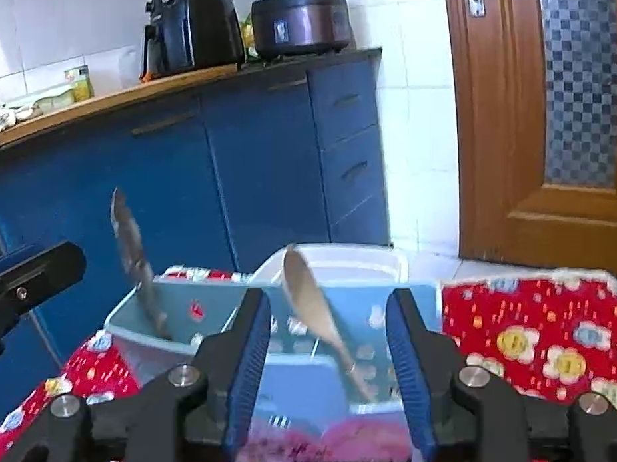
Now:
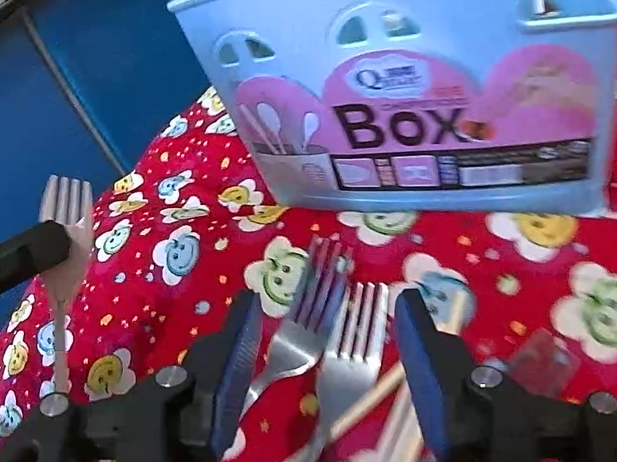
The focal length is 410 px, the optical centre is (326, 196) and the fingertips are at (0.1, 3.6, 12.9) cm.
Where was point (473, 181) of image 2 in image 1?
out of view
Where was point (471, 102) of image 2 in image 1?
[315, 441]
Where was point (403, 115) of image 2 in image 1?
[268, 441]
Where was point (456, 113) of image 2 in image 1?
[305, 445]
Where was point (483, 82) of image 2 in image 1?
[324, 432]
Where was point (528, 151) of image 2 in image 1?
out of view
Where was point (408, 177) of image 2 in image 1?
out of view
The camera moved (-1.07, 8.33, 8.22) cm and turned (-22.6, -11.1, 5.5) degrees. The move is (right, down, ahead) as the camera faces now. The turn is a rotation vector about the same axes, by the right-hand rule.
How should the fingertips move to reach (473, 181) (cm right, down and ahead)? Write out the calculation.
Same point in image 1: out of view, so can't triangulate
Depth: about 17.6 cm
Right of the camera: about 6.6 cm
Down from the camera: about -0.7 cm
Offset = (right, down, depth) - fingertips = (6.6, -0.7, 17.6) - (0.1, 3.6, 12.9) = (6.5, -4.3, 4.7) cm
Is that point where the fingertips would close? no
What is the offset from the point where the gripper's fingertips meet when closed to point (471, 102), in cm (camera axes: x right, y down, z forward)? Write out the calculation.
Same point in image 1: (315, 441)
Lens distortion: too large to triangulate
Depth: about 14.7 cm
Right of the camera: about 5.6 cm
Down from the camera: about -3.6 cm
Offset = (right, down, depth) - fingertips = (5.6, -3.6, 14.7) - (0.1, 3.6, 12.9) = (5.5, -7.2, 1.8) cm
Is that point where the fingertips would close? no
